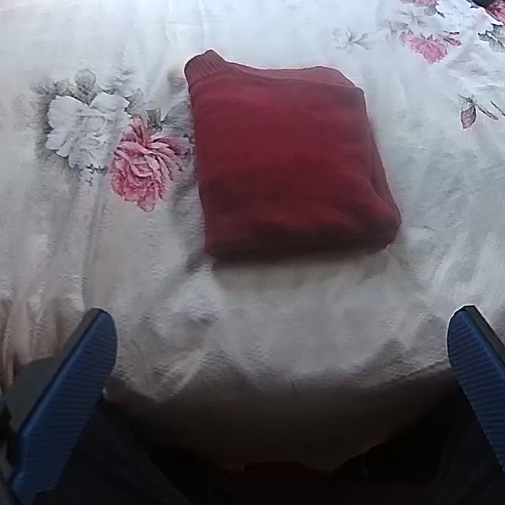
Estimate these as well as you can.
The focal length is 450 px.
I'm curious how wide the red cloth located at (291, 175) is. 24.0 cm.
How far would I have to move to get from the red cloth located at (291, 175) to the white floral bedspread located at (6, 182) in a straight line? 37.1 cm.
